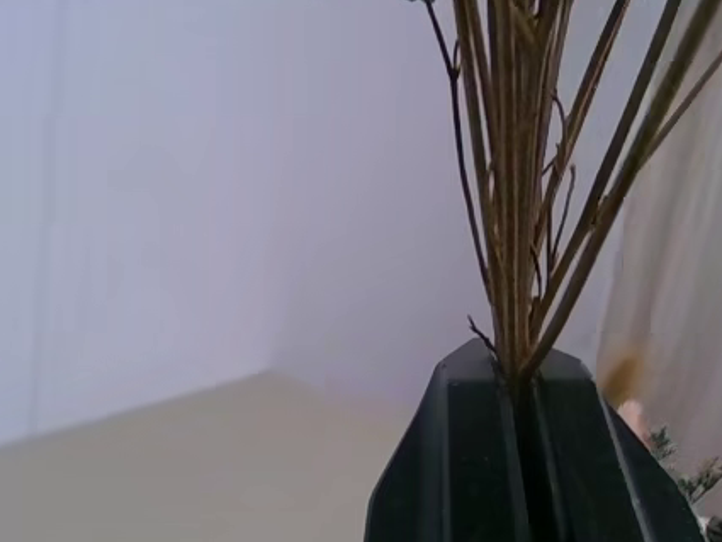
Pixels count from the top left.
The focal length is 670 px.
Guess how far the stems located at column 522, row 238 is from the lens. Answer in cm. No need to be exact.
8 cm
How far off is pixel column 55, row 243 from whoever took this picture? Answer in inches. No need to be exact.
27 in
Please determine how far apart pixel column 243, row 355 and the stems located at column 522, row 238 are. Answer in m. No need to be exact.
0.88 m
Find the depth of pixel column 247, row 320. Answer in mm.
928 mm
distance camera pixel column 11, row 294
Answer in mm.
657 mm
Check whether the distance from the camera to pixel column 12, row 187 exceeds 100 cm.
no
